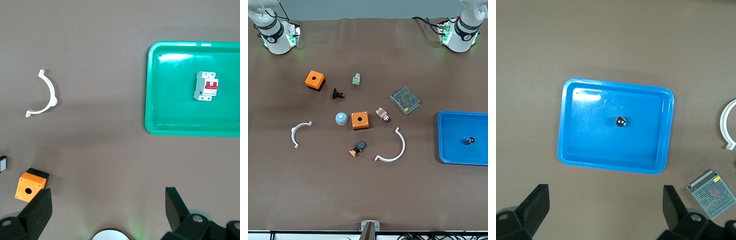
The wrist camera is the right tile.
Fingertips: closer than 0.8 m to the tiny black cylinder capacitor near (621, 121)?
yes
